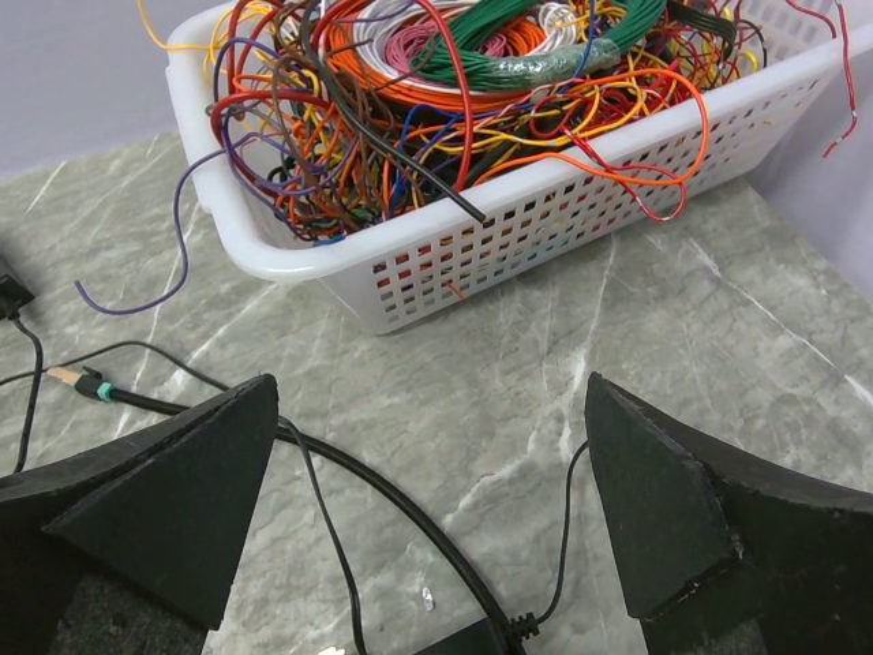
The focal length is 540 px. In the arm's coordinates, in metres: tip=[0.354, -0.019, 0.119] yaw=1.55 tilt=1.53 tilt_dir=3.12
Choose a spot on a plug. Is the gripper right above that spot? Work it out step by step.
Plug: at (22, 296)
Going straight down, the gripper lands at: (472, 519)
Error right in the image ≈ -0.294 m
Error up in the image ≈ 0.152 m
Image right, in the arm's axes = (cos(yaw), sin(yaw)) = (cos(1.55), sin(1.55)) = (0.021, 1.000)
Image up, in the arm's axes = (-sin(yaw), cos(yaw)) = (-1.000, 0.021)
Move = error right × image right + error up × image up = -0.294 × (0.021, 1.000) + 0.152 × (-1.000, 0.021) = (-0.158, -0.291) m
New position = tip + move = (0.354, -0.019) + (-0.158, -0.291) = (0.196, -0.310) m
Distance to move = √((-0.158)² + (-0.291)²) = 0.331 m
Lined up (within 0.02 m)? 0.331 ≥ 0.02, so no
